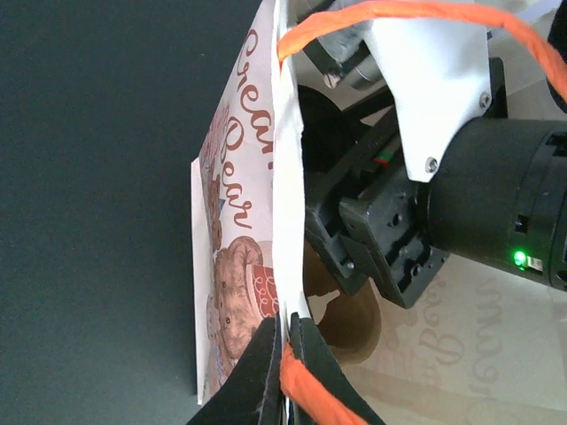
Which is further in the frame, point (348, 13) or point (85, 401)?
point (85, 401)

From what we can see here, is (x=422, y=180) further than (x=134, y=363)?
No

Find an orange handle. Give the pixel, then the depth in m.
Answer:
(399, 12), 0.116 m

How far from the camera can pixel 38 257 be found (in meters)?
0.259

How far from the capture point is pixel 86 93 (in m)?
0.291

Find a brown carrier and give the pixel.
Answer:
(355,324)

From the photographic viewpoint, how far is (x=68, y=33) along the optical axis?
291 millimetres

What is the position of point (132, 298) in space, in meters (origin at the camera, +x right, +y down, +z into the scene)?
(-0.122, 0.068, 0.282)

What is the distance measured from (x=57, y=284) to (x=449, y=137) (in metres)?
0.279

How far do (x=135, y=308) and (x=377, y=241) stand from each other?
0.729 feet

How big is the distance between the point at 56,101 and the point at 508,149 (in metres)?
0.314

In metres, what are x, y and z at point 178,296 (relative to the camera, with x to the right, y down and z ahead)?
(-0.089, 0.070, 0.298)

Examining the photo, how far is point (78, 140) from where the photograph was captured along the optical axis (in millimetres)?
283

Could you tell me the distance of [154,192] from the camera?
30.3 cm

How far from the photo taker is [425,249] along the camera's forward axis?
14.8 cm

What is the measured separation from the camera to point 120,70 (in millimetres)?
306

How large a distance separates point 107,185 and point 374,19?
24.8 cm

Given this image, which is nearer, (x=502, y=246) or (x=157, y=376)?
(x=502, y=246)

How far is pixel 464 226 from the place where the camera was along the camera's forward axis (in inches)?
4.68
